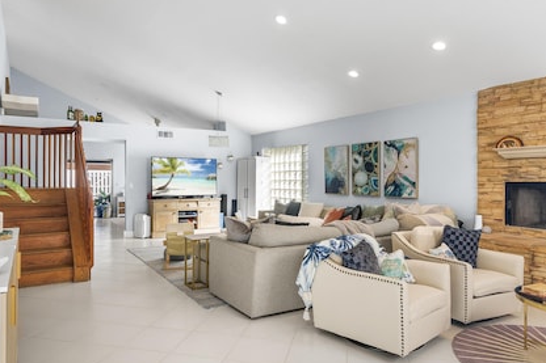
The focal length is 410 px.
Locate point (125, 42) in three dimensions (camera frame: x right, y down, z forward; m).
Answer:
(-2.59, -2.43, 7.02)

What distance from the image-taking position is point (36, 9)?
6375mm

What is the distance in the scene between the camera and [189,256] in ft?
20.8

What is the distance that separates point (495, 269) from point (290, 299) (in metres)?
2.09

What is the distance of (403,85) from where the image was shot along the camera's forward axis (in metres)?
6.42

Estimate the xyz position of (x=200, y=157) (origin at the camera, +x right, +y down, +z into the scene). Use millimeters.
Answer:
(-1866, -600, 10321)

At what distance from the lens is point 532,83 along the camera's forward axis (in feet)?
17.9

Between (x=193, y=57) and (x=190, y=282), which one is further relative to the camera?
(x=193, y=57)

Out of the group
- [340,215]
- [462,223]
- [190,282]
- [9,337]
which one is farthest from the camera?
[340,215]

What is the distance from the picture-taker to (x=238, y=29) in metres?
5.71

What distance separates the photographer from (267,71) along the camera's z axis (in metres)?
6.92

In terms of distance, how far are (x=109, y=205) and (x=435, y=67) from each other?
11258 mm

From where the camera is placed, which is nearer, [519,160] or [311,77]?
[519,160]

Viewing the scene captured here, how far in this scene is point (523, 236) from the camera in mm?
5553

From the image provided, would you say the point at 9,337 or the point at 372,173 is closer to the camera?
the point at 9,337

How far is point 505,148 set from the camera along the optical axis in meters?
5.55

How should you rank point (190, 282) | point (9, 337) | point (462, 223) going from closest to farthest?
point (9, 337)
point (190, 282)
point (462, 223)

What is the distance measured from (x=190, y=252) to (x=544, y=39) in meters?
4.99

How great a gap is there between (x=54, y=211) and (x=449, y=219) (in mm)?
5503

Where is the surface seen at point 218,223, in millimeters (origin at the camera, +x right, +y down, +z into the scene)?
(-1406, 1068, 10399)

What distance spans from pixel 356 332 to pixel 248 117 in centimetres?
715

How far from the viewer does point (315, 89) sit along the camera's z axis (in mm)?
7270

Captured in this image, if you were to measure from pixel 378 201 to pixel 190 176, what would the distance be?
4704 mm
